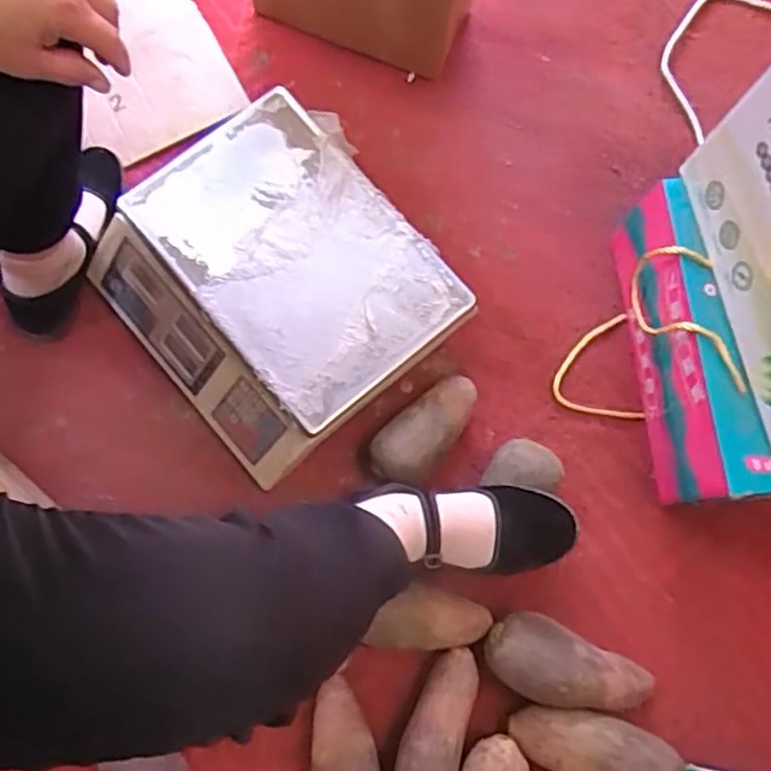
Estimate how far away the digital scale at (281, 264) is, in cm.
77.4
